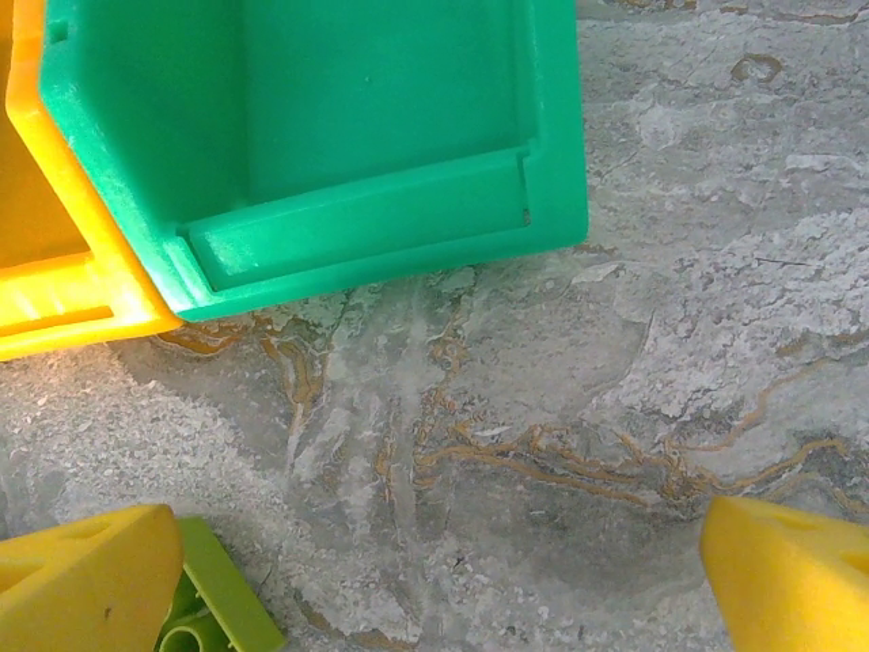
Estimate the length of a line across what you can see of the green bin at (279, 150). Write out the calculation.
Real size ≈ 12.2 cm
Edges: (80, 160), (583, 160)
Apparent size = 583 − 80 = 503 px
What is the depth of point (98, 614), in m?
0.073
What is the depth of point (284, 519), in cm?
16.6
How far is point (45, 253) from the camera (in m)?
0.208
